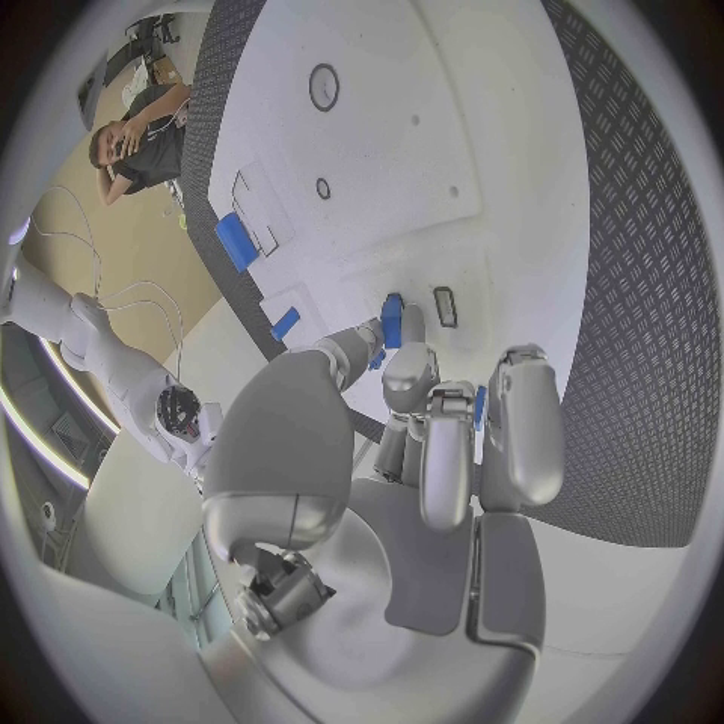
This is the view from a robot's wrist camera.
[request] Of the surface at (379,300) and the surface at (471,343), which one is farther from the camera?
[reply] surface at (379,300)
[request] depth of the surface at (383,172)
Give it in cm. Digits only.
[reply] 8.9
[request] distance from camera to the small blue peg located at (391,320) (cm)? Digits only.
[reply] 13.0
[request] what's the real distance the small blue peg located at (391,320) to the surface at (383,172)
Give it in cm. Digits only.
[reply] 7.1
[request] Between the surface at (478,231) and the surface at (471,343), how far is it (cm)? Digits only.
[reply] 5.6
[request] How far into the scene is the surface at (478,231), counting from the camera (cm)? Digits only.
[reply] 8.5
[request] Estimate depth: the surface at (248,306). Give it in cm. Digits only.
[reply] 43.5
